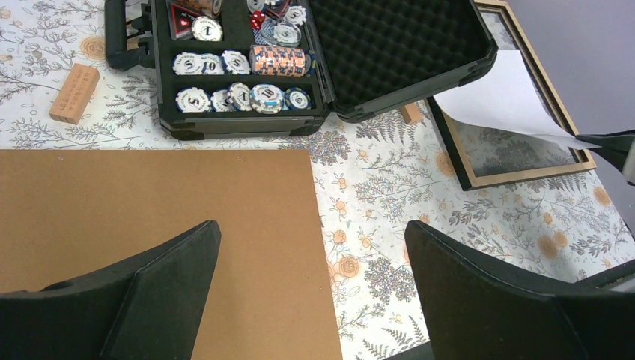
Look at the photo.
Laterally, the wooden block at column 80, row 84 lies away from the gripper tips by 28.0 centimeters to the left.
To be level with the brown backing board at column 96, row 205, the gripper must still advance 12.1 centimeters.
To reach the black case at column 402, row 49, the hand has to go right.
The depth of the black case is 42.4 centimeters.
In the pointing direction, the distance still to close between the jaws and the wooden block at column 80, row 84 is 24.9 centimeters.
